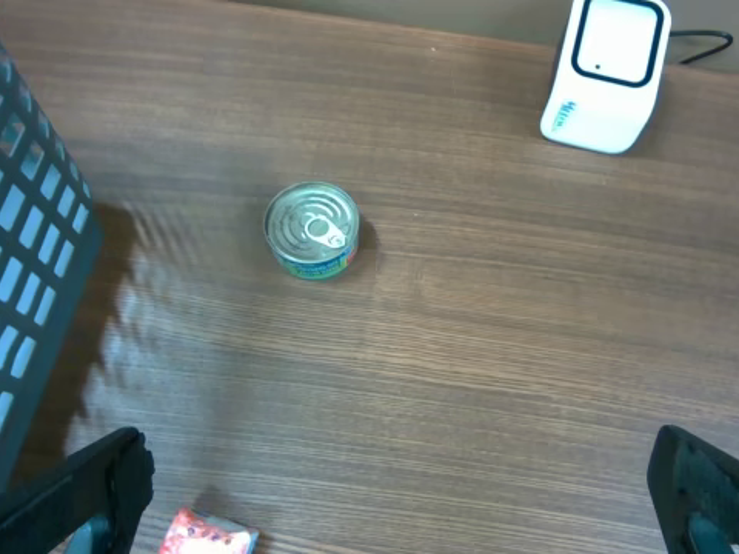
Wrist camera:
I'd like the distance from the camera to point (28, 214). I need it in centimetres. approx. 32.1 centimeters
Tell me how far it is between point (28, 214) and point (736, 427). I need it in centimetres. approx. 51.6 centimeters
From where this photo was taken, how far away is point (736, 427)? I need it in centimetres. approx. 36.0 centimeters
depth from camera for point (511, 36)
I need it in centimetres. approx. 54.3 centimeters
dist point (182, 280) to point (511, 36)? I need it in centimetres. approx. 43.1 centimeters
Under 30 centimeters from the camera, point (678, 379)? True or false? false
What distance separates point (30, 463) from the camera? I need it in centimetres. approx. 35.8 centimeters
